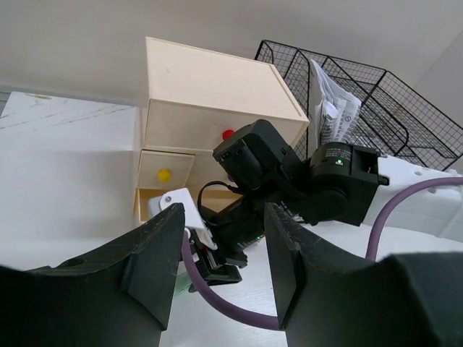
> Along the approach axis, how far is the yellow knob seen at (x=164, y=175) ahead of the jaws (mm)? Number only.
181
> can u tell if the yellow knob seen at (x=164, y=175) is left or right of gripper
left
